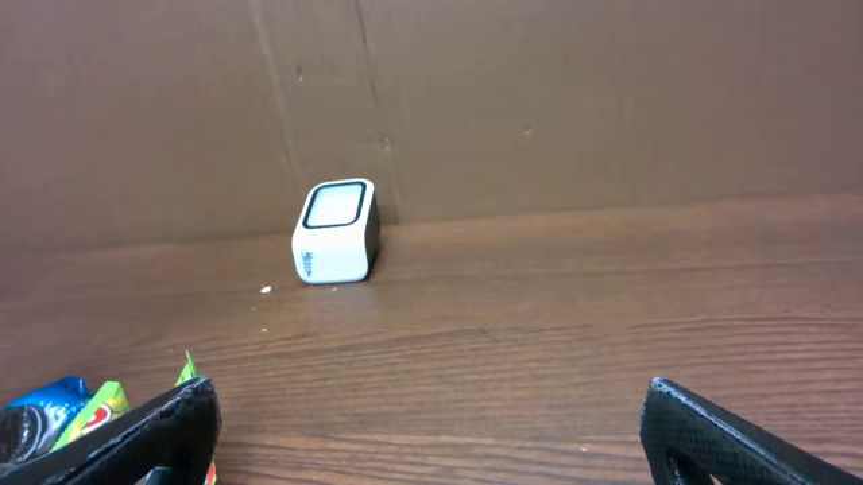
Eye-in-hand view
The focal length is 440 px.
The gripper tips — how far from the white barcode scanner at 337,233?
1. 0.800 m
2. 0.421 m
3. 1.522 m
2.
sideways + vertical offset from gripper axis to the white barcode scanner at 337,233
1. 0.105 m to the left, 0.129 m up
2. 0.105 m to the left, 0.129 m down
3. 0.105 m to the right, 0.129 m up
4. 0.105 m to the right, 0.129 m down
2.
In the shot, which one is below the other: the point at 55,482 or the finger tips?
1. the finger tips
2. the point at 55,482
2.
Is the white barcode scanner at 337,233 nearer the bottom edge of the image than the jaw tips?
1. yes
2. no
2.
